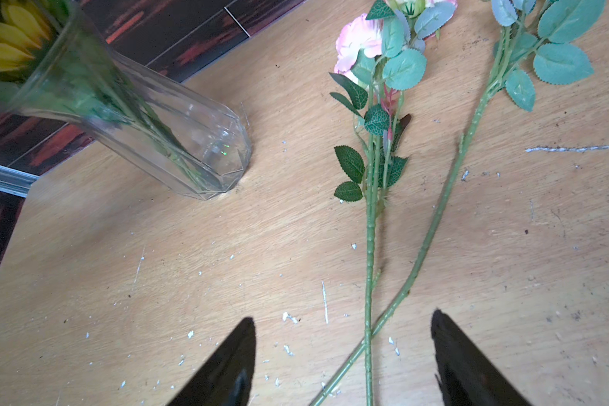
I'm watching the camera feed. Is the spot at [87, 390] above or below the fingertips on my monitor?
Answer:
The spot at [87, 390] appears below the fingertips in the image.
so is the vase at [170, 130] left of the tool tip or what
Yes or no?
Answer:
yes
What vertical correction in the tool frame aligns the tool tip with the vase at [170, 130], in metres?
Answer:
Offset is 0.015m up.
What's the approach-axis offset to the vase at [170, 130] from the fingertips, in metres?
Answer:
It's 0.190m.
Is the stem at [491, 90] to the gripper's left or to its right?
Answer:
Right, I think.
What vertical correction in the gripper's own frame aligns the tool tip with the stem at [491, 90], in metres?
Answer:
It's 0.056m up in the gripper's frame.
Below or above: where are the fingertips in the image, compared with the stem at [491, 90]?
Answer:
The fingertips appear below the stem at [491, 90] in the image.
